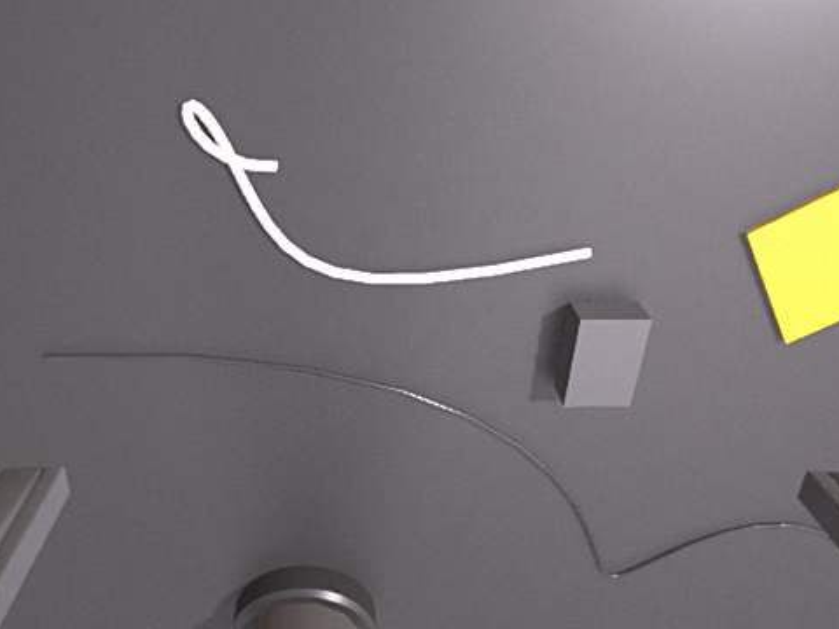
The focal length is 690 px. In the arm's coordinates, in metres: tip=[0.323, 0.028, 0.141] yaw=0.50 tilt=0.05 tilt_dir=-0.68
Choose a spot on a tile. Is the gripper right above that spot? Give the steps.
Tile: at (825, 255)
Going straight down, the gripper lands at: (362, 94)
Gap right in the picture ≈ 0.211 m
Gap up in the picture ≈ -0.074 m
Picture right, in the arm's axes = (cos(yaw), sin(yaw)) = (cos(0.50), sin(0.50)) = (0.878, 0.479)
Picture up, in the arm's axes = (-sin(yaw), cos(yaw)) = (-0.479, 0.878)
Move = gap right × picture right + gap up × picture up = 0.211 × (0.878, 0.479) + (-0.074) × (-0.479, 0.878) = (0.221, 0.036) m
New position = tip + move = (0.323, 0.028) + (0.221, 0.036) = (0.544, 0.064) m
Distance to move = √(0.221² + 0.036²) = 0.224 m
Lined up (within 0.02 m)? 0.224 ≥ 0.02, so no
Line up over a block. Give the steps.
Block: at (602, 353)
Going straight down, the gripper lands at: (362, 94)
Gap right in the picture ≈ 0.113 m
Gap up in the picture ≈ -0.116 m
Picture right, in the arm's axes = (cos(yaw), sin(yaw)) = (cos(0.50), sin(0.50)) = (0.878, 0.479)
Picture up, in the arm's axes = (-sin(yaw), cos(yaw)) = (-0.479, 0.878)
Move = gap right × picture right + gap up × picture up = 0.113 × (0.878, 0.479) + (-0.116) × (-0.479, 0.878) = (0.155, -0.048) m
New position = tip + move = (0.323, 0.028) + (0.155, -0.048) = (0.478, -0.020) m
Distance to move = √(0.155² + (-0.048)²) = 0.162 m
Already lined up (within 0.02 m)? 0.162 ≥ 0.02, so no
